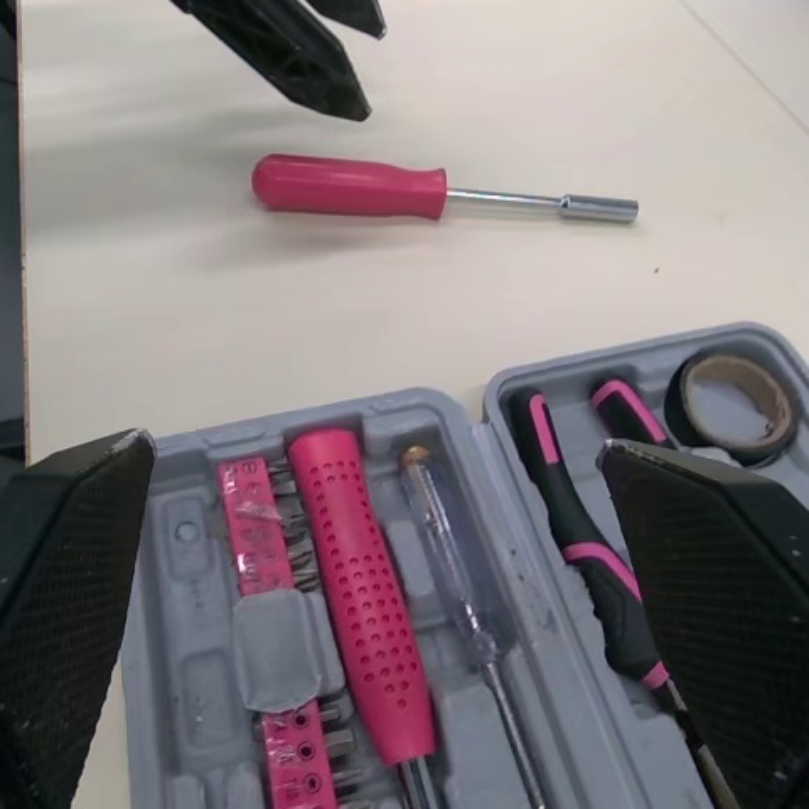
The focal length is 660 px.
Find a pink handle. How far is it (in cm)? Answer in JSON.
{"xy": [287, 181], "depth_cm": 29.1}
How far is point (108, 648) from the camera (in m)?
0.080
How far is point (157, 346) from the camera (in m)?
0.266
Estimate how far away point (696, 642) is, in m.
0.078
